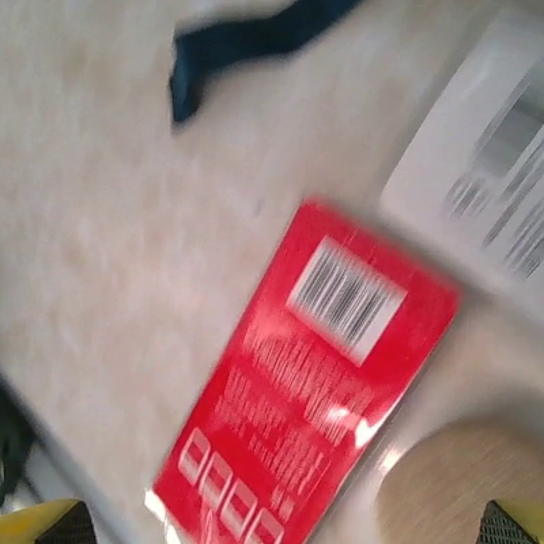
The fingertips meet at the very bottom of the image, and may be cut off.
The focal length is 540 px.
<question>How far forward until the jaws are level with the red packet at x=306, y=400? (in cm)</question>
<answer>10.3 cm</answer>
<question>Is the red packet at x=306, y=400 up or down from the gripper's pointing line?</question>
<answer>down</answer>
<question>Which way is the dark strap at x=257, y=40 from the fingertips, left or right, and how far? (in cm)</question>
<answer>1.1 cm left</answer>
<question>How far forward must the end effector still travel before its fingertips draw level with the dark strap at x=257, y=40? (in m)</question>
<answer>0.183 m</answer>
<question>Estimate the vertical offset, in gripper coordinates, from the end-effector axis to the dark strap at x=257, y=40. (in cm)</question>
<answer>8.3 cm up</answer>
